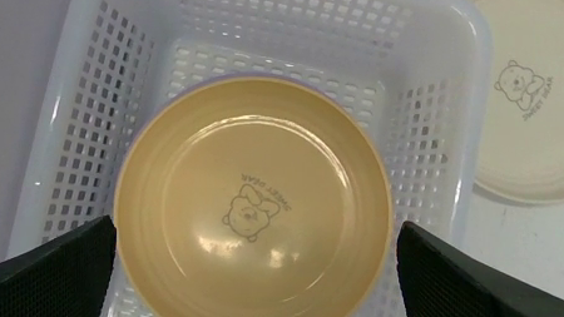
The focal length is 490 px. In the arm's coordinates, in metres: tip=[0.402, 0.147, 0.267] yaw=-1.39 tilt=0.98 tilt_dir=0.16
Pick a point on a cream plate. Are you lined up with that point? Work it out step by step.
Cream plate: pixel (550, 85)
Spot straight below the gripper: (257, 221)
Offset right in the image ≈ 0.250 m
Offset up in the image ≈ 0.118 m
Image right, in the arm's axes = (cos(yaw), sin(yaw)) = (cos(-1.39), sin(-1.39)) = (0.180, -0.984)
Image up, in the arm's axes = (-sin(yaw), cos(yaw)) = (0.984, 0.180)
Move = offset right × image right + offset up × image up = 0.250 × (0.180, -0.984) + 0.118 × (0.984, 0.180) = (0.161, -0.225) m
New position = tip + move = (0.402, 0.147) + (0.161, -0.225) = (0.563, -0.078) m
Length of the move = √(0.161² + (-0.225)²) = 0.277 m
Lined up (within 0.02 m)? 0.277 ≥ 0.02, so no
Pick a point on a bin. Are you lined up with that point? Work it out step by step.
Bin: pixel (124, 54)
Spot straight below the gripper: (257, 221)
Offset right in the image ≈ -0.098 m
Offset up in the image ≈ 0.121 m
Image right, in the arm's axes = (cos(yaw), sin(yaw)) = (cos(-1.39), sin(-1.39)) = (0.180, -0.984)
Image up, in the arm's axes = (-sin(yaw), cos(yaw)) = (0.984, 0.180)
Move = offset right × image right + offset up × image up = -0.098 × (0.180, -0.984) + 0.121 × (0.984, 0.180) = (0.101, 0.118) m
New position = tip + move = (0.402, 0.147) + (0.101, 0.118) = (0.503, 0.265) m
Length of the move = √(0.101² + 0.118²) = 0.155 m
Lined up (within 0.02 m)? 0.155 ≥ 0.02, so no
